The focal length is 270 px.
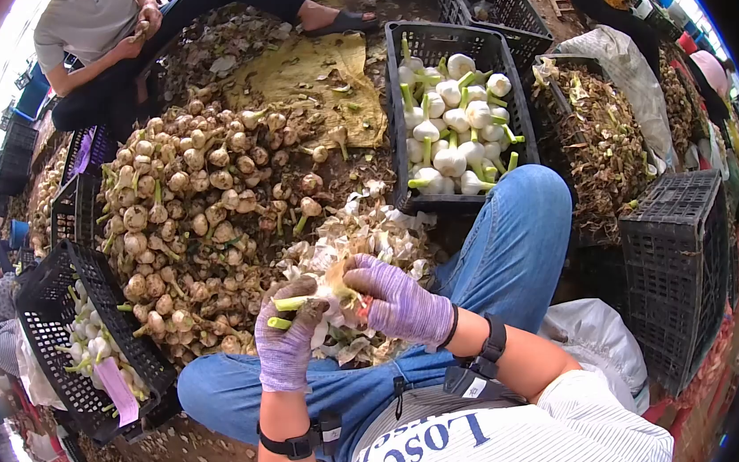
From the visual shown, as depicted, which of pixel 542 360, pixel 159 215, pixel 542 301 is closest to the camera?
pixel 542 360

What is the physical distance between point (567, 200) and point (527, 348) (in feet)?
0.75

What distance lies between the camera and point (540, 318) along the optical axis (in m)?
0.35

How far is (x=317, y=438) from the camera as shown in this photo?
27.4 cm

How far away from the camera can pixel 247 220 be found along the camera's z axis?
67.9cm

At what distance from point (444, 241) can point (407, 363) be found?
1.307 ft

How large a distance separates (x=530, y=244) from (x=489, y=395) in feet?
0.68

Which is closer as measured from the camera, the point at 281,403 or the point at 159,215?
the point at 281,403

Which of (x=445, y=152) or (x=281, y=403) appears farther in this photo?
(x=445, y=152)

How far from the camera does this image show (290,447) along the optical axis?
24.3 centimetres

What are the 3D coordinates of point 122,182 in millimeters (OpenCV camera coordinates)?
(-562, -121, 424)

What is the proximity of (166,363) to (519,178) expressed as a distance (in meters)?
0.94

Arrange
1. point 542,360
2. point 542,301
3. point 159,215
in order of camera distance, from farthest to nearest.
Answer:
point 159,215
point 542,301
point 542,360

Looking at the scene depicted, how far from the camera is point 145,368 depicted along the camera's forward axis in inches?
15.91

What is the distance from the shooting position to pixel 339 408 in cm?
35.1

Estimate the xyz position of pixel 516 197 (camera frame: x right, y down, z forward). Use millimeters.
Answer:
(212, -50, 351)

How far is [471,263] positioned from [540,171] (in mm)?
182

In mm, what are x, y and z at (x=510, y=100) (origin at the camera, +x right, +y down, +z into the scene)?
(344, -317, 540)

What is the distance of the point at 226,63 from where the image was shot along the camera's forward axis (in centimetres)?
78.4

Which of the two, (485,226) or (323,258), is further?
(323,258)

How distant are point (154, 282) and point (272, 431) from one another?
51.2 centimetres

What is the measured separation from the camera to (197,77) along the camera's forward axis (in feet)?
2.52

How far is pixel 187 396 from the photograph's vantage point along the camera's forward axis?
1.059 ft
